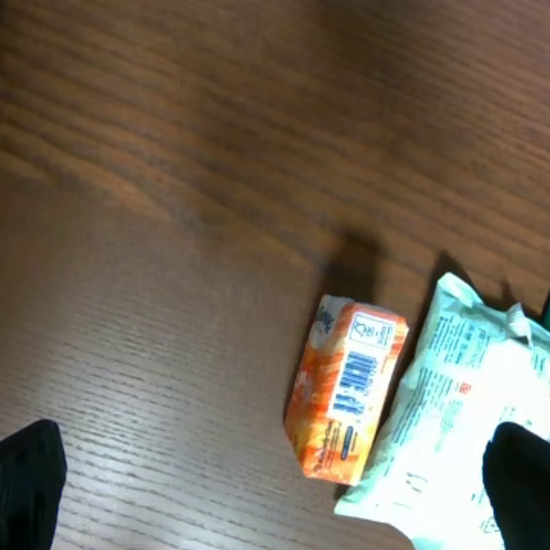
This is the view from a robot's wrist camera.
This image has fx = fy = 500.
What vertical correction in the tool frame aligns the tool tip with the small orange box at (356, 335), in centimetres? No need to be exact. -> In gripper coordinates, the vertical correction needed to align with the small orange box at (356, 335) is 4 centimetres down.
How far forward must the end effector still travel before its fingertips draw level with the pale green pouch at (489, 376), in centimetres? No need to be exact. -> Only counting the approach direction, the pale green pouch at (489, 376) is forward of the fingertip plane by 12 centimetres.
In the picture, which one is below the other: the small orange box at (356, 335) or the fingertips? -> The fingertips appear below the small orange box at (356, 335) in the picture.
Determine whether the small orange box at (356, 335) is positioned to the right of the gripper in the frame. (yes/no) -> yes
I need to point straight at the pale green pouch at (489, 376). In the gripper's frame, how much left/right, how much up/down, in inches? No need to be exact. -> The alignment correction needed for the pale green pouch at (489, 376) in the end effector's frame is 4 inches right and 3 inches down.
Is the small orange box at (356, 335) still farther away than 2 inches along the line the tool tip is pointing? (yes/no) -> yes
